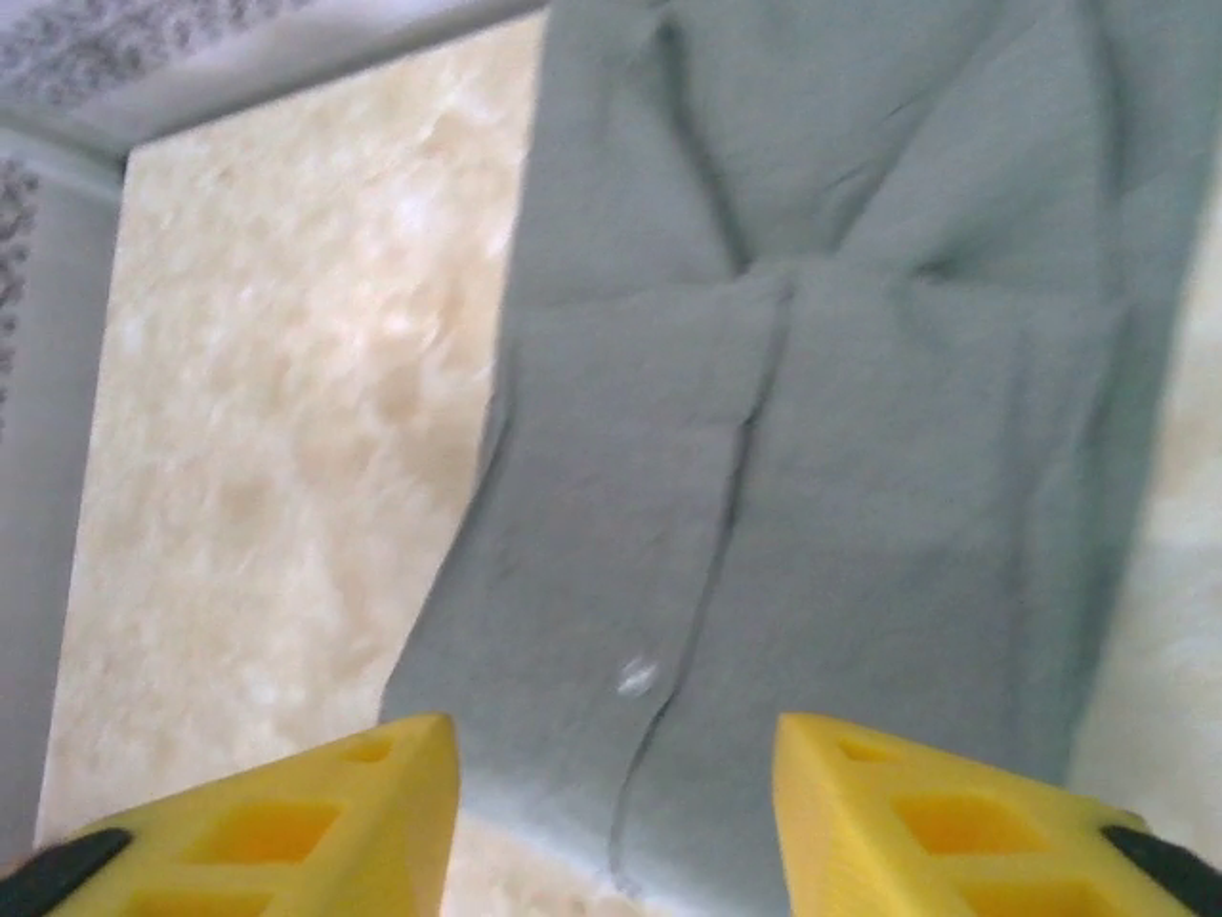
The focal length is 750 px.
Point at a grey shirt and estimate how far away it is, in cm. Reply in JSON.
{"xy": [850, 253], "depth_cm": 24.9}
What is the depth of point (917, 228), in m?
0.24
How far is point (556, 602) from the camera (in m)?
0.28
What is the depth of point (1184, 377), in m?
0.23
